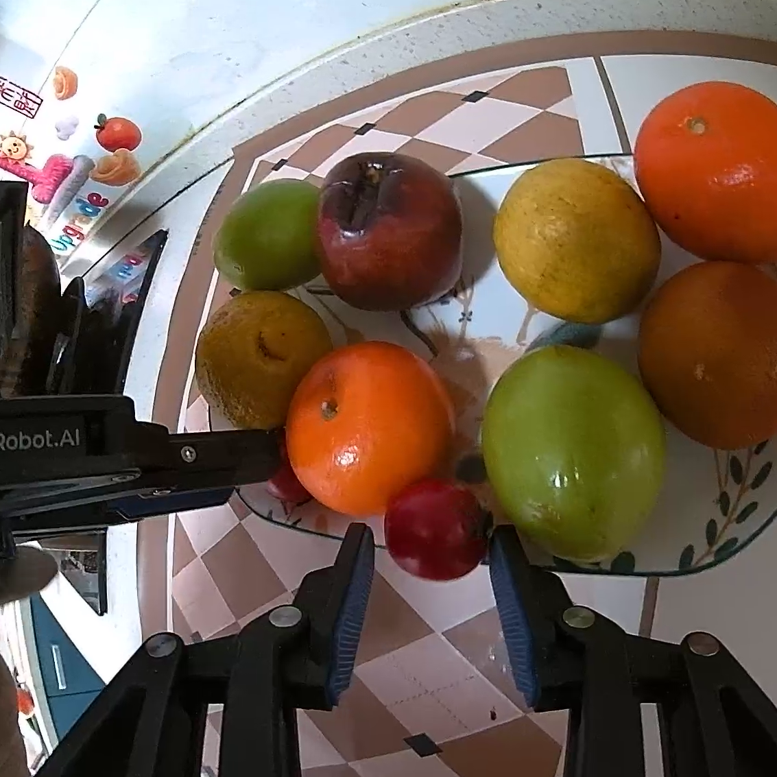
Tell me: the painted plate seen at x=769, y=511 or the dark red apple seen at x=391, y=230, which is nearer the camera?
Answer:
painted plate
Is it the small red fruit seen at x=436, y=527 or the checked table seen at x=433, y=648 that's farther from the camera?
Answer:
checked table
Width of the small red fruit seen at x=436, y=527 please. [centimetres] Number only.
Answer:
2.9
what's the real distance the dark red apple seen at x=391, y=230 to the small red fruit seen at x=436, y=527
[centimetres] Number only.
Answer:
9.6
